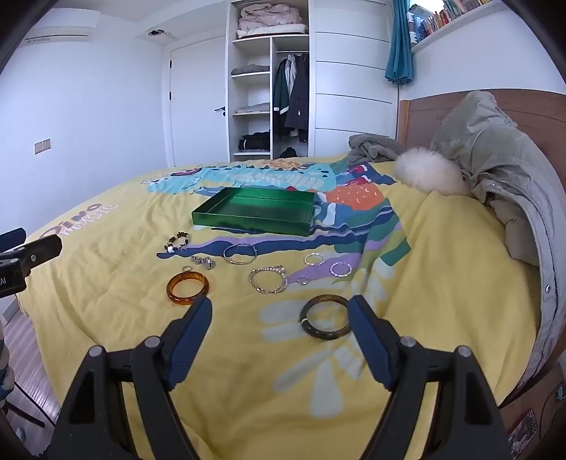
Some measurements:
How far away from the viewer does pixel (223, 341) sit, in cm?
25.2 cm
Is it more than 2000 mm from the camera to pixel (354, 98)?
No
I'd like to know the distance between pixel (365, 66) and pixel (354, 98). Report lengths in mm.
327 mm
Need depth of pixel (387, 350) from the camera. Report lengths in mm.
66 mm
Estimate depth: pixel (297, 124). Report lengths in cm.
160.9 cm
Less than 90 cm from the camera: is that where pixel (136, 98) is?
No
